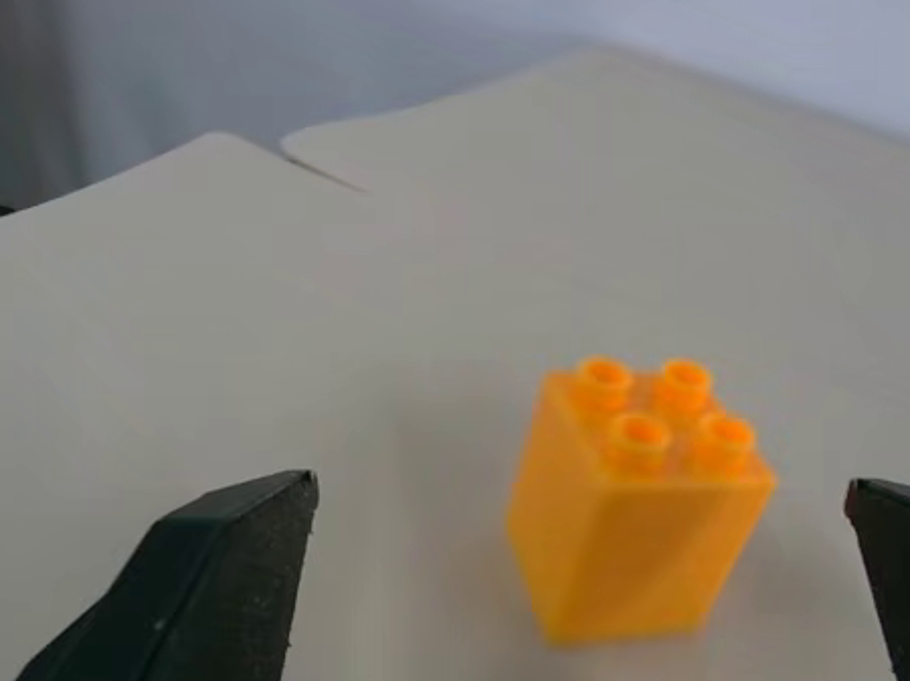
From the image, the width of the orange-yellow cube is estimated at 2.1 in.
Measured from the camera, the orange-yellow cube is 5.5 in away.
